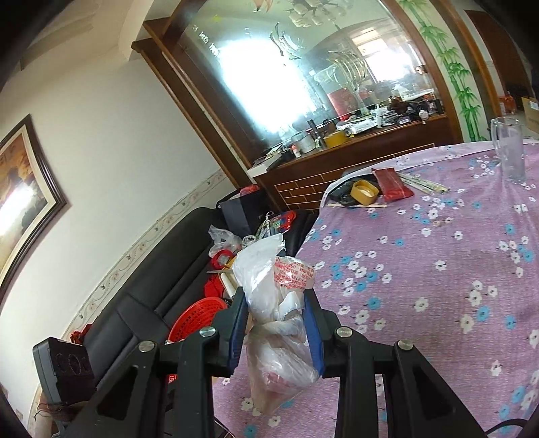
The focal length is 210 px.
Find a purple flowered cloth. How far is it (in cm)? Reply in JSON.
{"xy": [442, 273], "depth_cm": 24.7}
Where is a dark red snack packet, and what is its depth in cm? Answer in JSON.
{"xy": [393, 189], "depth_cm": 45.8}
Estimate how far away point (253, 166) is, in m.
1.267
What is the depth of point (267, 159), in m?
1.193
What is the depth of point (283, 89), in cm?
107.3
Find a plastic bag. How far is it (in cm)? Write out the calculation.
Position in the image: (223, 239)
Edge pixels: (213, 241), (241, 240)
Apparent size = √((241 − 213)² + (241 − 240)²) = 28 px
Actual size ≈ 17.4 cm
Distance from the camera = focal length × actual size ÷ apparent size = 210 × 17.4 ÷ 28 = 130.5 cm
